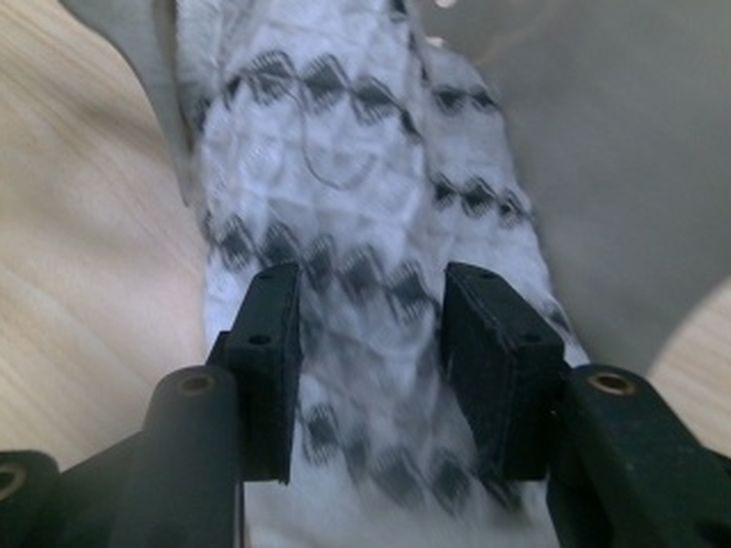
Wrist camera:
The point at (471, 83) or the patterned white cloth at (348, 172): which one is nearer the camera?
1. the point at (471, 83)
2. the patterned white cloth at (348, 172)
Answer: 2.
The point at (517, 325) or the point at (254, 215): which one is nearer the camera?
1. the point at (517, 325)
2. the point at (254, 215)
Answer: 1.
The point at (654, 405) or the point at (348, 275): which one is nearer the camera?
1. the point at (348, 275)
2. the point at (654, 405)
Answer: 2.
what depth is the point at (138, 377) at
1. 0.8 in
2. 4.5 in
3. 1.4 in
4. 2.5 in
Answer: 2.
